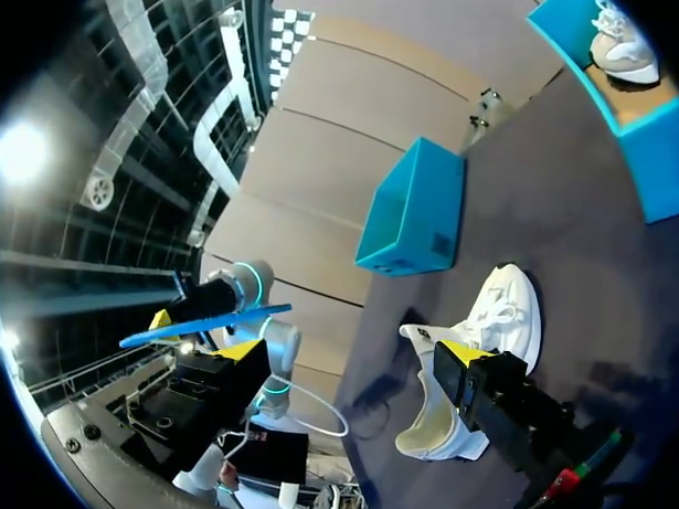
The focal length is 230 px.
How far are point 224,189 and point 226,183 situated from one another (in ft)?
0.57

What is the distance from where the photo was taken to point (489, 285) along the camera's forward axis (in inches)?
10.31

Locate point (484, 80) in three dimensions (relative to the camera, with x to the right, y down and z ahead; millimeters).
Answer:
(1408, -1768, 1484)

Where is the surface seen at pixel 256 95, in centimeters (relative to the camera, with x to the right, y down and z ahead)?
(-233.5, -435.7, 500.2)

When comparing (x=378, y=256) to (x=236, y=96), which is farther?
(x=236, y=96)

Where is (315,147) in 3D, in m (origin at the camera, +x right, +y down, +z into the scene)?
(-0.220, -0.932, 1.869)

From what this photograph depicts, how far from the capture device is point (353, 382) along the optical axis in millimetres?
794

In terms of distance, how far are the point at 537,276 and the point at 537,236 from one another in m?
0.06

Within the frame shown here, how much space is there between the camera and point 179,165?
4.41 metres

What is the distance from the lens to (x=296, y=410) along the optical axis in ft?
5.87

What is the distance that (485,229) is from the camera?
38.3cm

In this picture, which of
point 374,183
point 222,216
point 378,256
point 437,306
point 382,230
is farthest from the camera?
point 374,183

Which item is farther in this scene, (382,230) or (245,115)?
(245,115)

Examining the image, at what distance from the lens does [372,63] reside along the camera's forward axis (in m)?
1.58

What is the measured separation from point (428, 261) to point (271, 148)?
1.84 meters

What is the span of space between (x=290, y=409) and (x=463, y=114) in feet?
10.74

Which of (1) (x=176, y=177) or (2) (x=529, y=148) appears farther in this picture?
(1) (x=176, y=177)

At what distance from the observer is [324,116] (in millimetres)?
1802

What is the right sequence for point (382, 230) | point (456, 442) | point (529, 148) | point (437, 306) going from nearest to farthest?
point (456, 442) < point (529, 148) < point (437, 306) < point (382, 230)

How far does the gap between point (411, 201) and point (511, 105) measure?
1.88 metres

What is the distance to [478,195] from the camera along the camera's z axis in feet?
1.41

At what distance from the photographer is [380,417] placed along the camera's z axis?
0.50 metres

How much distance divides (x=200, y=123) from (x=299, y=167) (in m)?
4.47
